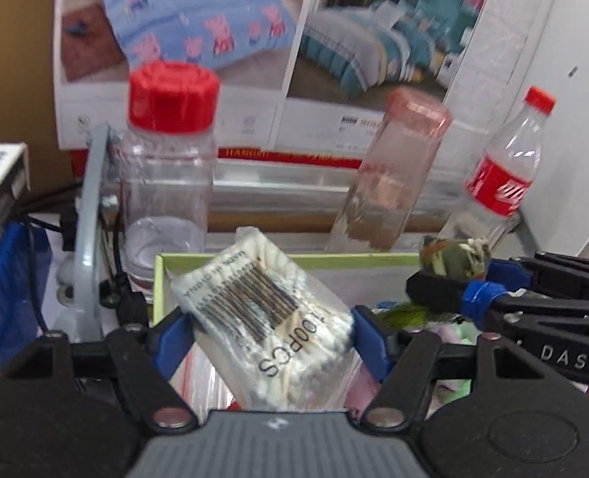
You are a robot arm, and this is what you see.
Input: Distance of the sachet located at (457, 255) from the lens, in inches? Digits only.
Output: 7.3
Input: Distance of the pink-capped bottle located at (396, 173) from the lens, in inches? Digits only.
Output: 11.0
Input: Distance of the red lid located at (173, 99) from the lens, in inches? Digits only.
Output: 6.8
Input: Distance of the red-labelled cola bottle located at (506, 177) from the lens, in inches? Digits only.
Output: 11.7
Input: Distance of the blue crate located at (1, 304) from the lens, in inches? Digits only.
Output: 6.8
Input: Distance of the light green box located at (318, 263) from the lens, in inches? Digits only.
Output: 10.0
